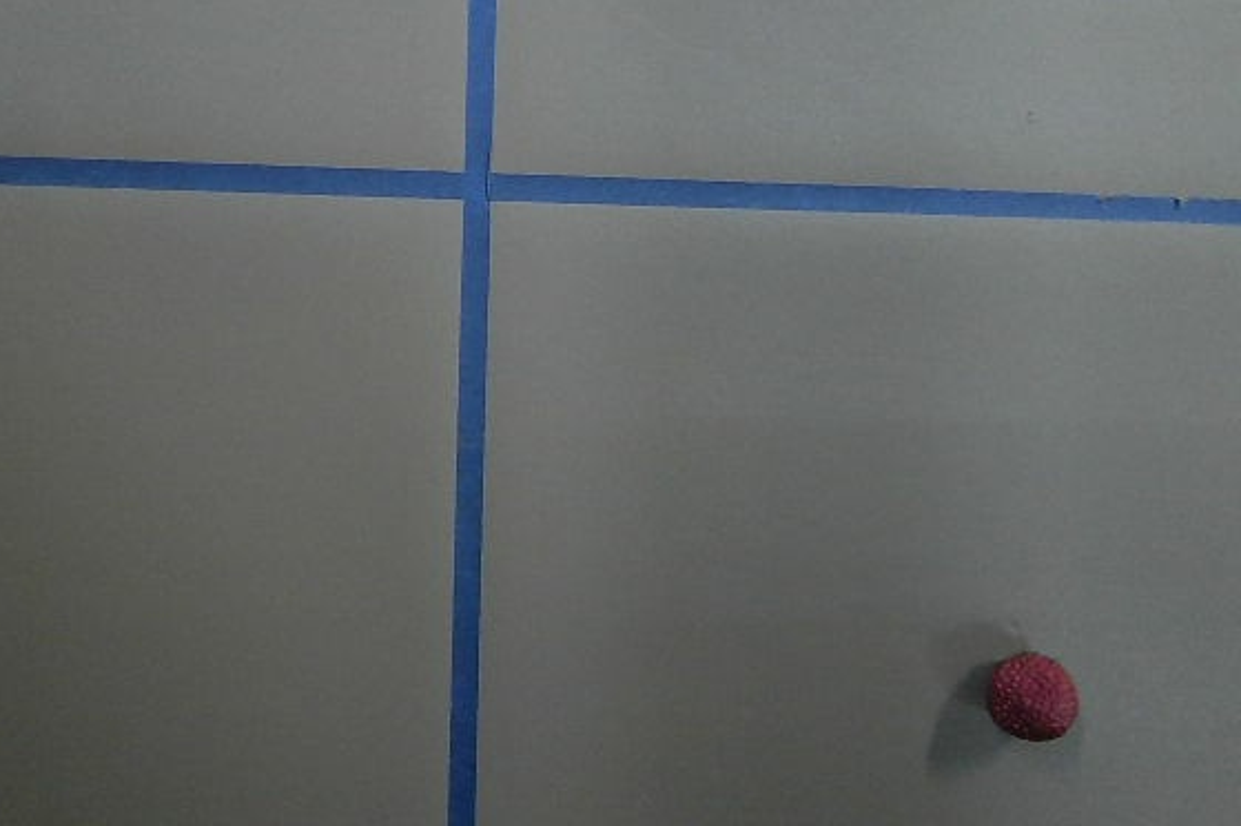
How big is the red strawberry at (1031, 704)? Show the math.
Real size ≈ 2.9 cm
Edge pixels: (1021, 735), (1047, 658)
Apparent size = √((1047 − 1021)² + (735 − 658)²) = 81 px
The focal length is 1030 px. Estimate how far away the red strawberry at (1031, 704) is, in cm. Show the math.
Depth = focal length × real size / apparent size = 1030 × 2.9 / 81 = 36.9 cm
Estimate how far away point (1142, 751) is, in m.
0.391
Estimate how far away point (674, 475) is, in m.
0.374
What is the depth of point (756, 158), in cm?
37.5
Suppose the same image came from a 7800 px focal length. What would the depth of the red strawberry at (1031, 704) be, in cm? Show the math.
Depth = focal length × real size / apparent size = 7800 × 2.9 / 81 = 279.3 cm
